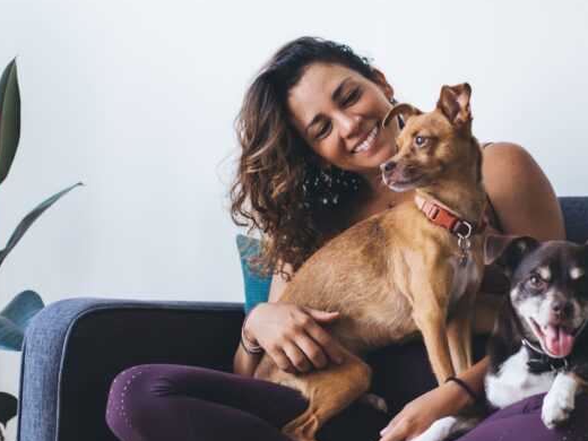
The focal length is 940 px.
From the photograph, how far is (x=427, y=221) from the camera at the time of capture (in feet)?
7.08

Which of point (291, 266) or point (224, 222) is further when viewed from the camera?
point (224, 222)

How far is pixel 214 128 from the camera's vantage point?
3.28 m

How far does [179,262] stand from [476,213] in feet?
4.75

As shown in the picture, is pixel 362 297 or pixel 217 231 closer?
pixel 362 297

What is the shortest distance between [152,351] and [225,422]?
1.55 ft

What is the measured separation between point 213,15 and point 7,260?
3.86ft

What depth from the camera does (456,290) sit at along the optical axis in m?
2.11

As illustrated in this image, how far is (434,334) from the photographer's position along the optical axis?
2049 mm

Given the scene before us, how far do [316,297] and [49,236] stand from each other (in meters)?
1.56

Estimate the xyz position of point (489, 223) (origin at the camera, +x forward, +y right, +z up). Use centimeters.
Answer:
(219, 46, -1)

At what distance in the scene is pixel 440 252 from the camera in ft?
6.88

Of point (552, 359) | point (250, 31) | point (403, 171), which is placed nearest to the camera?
point (552, 359)

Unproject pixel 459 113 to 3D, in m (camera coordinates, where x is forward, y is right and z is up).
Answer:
(2.16, 0.38, 0.25)

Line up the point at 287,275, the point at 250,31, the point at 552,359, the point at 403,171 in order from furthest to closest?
the point at 250,31 → the point at 287,275 → the point at 403,171 → the point at 552,359

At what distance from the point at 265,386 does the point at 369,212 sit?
0.77 meters

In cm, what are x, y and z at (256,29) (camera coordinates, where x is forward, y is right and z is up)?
(322, -12, 64)

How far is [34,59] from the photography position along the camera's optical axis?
3.57m

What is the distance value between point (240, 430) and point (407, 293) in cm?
57

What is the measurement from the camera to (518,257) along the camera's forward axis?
1.86 m

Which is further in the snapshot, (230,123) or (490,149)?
(230,123)

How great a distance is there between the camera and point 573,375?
5.15ft

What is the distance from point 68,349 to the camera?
1.99m
